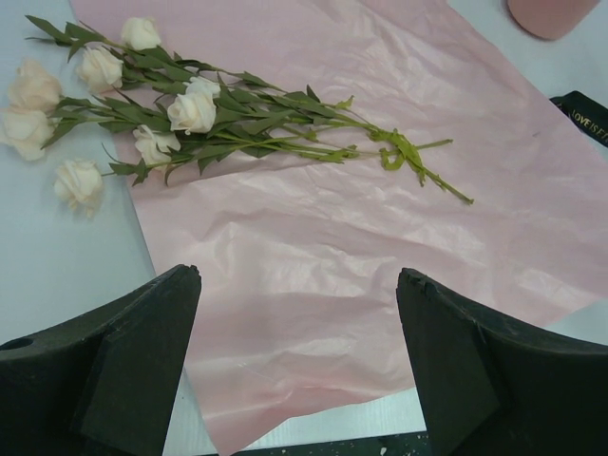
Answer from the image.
quick one: does the pink paper near (x=300, y=244) move right or left to get to the small cream rose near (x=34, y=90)?
=> left
Vertical direction only, in the image: which way is the small cream rose from the pink paper near (x=300, y=244), up or down?
=> up
